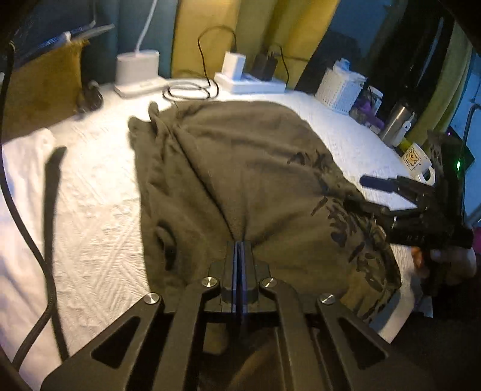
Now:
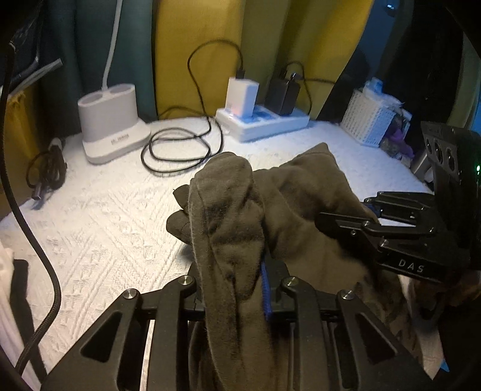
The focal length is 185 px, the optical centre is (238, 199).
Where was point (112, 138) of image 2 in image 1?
[139, 84]
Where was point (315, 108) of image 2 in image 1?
[292, 79]
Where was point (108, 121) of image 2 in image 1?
[138, 73]
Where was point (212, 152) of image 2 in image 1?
[211, 96]
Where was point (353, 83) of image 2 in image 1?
[325, 62]
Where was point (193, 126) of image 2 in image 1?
[197, 83]
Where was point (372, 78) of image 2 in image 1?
[341, 58]
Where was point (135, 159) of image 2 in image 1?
[157, 96]
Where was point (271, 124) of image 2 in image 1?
[254, 85]
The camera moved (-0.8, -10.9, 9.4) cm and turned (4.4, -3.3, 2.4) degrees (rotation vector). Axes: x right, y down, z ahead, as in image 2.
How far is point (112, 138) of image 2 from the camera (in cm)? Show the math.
Same point in image 1: (139, 84)
Lens distortion: too large to triangulate
Depth by eye ≈ 20.4 cm
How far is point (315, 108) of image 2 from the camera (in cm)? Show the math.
Same point in image 1: (292, 79)
Lens distortion: too large to triangulate
Depth by eye ≈ 35.9 cm
